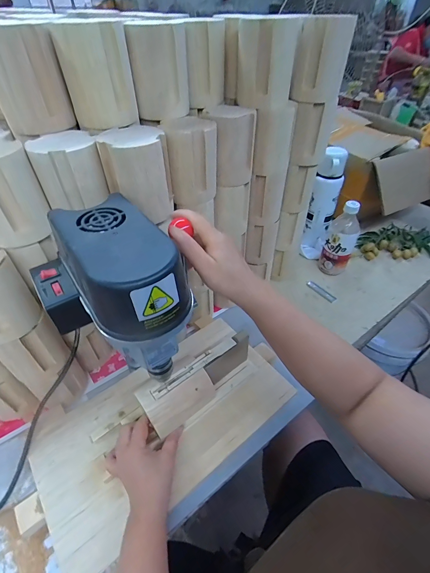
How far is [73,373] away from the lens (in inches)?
19.69

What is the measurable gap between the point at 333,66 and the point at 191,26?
207 millimetres

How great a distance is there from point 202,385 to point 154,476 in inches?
4.85

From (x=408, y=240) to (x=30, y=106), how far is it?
0.896 m

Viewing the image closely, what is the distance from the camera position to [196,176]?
0.394m

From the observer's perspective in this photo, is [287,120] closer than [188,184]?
No

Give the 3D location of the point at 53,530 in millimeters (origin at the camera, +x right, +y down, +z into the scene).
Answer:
(-204, 308, 358)

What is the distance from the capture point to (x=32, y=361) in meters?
0.398

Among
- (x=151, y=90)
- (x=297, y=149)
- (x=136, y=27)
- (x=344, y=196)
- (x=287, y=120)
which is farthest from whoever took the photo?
(x=344, y=196)

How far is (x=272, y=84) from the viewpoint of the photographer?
40.0 centimetres

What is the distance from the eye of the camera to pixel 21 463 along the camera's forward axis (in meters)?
0.419

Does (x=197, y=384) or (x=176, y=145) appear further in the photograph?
(x=197, y=384)

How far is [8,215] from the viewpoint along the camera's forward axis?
32.0 centimetres

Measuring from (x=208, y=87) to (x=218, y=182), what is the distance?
13.6 centimetres

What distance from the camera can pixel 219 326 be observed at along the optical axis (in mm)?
583

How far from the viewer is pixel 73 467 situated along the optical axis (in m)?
0.406

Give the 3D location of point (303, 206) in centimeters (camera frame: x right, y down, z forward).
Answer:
(18.2, -16.4, 58.4)

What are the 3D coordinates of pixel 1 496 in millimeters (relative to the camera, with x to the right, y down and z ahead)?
(-308, 303, 408)

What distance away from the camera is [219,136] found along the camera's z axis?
0.402m

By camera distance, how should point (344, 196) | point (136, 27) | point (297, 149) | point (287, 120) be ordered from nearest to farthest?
point (136, 27), point (287, 120), point (297, 149), point (344, 196)

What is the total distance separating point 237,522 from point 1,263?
101.1 cm

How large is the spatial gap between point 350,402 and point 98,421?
1.216 ft

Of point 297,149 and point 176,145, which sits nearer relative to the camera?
point 176,145
